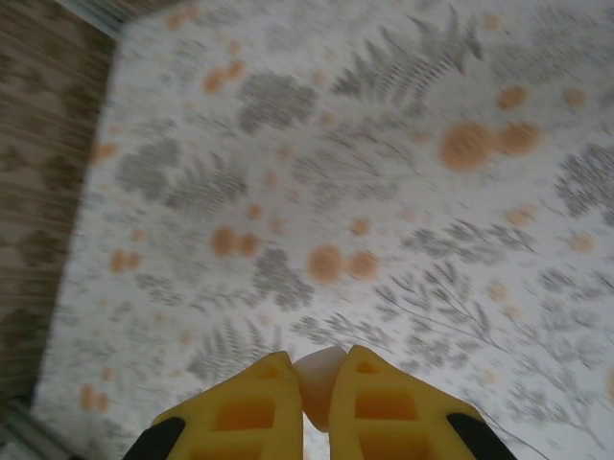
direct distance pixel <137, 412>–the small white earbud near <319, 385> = 20.0 inches
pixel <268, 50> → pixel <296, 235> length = 10.1 inches
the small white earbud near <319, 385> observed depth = 3.1 inches
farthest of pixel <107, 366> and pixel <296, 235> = Pixel <107, 366>
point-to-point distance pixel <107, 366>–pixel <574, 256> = 22.8 inches
